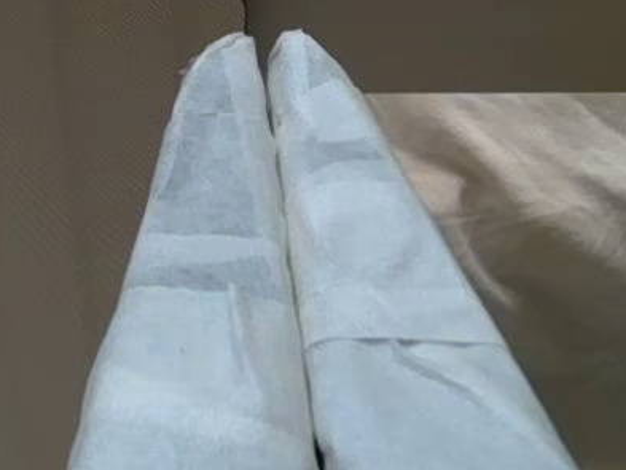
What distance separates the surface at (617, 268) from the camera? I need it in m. 0.696
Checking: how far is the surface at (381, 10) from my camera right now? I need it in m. 0.379
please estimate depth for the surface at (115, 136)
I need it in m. 0.399
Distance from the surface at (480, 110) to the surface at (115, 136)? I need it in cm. 34.6
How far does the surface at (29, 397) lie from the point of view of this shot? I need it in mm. 536
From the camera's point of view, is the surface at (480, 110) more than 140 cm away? Nope
